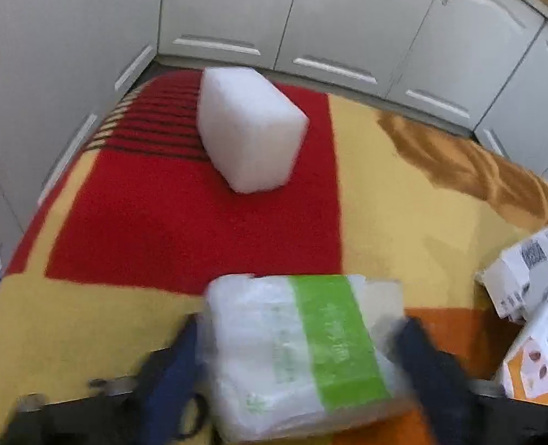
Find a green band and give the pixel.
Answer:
[339,342]

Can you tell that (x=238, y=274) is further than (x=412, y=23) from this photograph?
No

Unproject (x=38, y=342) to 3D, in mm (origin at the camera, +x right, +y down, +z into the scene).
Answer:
(-90, 43, 98)

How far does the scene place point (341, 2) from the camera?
3.070 feet

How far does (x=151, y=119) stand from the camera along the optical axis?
0.598 ft

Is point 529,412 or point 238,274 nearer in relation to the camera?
point 529,412

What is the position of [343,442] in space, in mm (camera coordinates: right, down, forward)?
(24, 79, 100)

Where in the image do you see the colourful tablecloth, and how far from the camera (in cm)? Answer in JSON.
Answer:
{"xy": [198, 222], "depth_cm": 14.6}

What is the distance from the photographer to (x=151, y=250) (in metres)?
0.13

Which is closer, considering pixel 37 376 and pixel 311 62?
pixel 37 376

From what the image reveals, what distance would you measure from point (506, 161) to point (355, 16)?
97.3 cm

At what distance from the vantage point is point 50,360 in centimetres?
9.6

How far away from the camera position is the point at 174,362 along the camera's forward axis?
0.272ft

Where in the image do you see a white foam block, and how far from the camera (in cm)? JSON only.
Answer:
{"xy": [250, 134], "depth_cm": 13.6}

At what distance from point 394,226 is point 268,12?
1.09m

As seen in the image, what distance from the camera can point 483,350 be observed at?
132 mm

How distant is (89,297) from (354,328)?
3.90 inches

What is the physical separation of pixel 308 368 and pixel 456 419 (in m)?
0.05

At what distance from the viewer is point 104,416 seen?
0.06 m

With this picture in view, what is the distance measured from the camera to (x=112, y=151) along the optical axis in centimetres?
16.2
